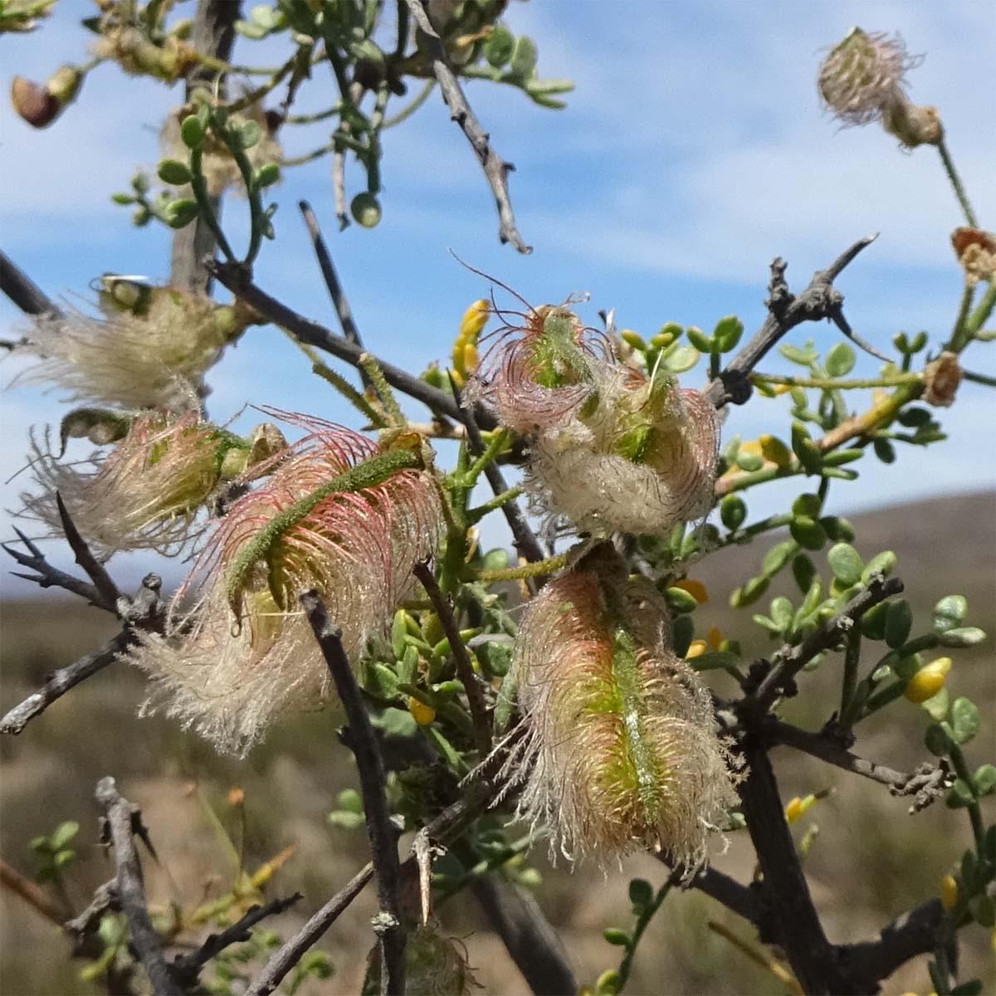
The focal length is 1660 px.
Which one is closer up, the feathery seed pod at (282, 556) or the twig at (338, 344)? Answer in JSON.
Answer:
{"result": "feathery seed pod"}
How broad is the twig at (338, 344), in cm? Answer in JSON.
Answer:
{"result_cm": 0.2}
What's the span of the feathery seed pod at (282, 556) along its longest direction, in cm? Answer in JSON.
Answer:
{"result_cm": 2.7}
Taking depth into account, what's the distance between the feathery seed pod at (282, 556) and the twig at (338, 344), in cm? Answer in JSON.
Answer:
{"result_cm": 4.1}
